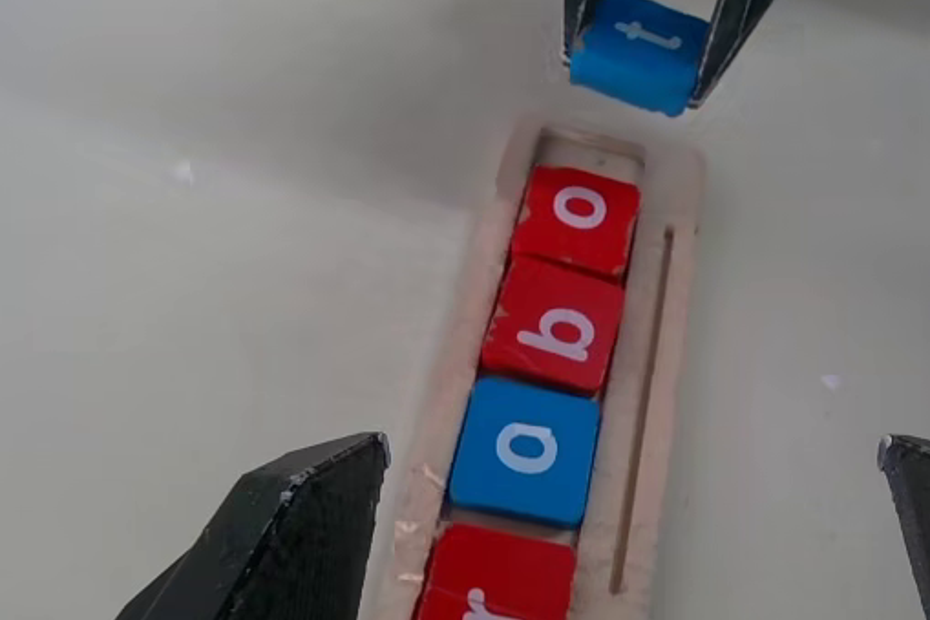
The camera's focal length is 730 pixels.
Q: Give me the width of the blue block at x=523, y=463, please. Reply in plain English.
A: Approximately 30 mm.
Q: In this picture, how far from the camera is the blue block at x=523, y=463? Reply in plain English.
A: Roughly 165 mm.
